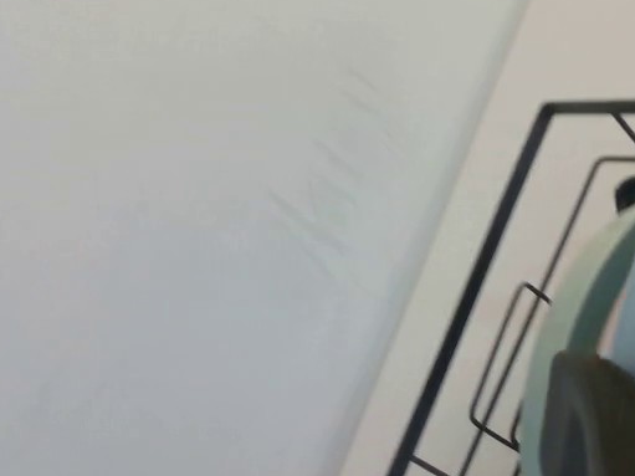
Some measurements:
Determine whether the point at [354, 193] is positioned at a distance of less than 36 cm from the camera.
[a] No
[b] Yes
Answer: [a] No
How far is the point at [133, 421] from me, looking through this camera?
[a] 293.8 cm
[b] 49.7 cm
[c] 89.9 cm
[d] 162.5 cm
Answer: [b] 49.7 cm
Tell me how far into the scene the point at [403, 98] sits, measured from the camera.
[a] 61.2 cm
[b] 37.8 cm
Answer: [a] 61.2 cm
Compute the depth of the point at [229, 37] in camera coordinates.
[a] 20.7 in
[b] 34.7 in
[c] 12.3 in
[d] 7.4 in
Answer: [a] 20.7 in
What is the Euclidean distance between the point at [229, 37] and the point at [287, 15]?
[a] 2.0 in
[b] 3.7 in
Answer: [a] 2.0 in
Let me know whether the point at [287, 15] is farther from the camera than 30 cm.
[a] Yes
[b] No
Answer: [a] Yes
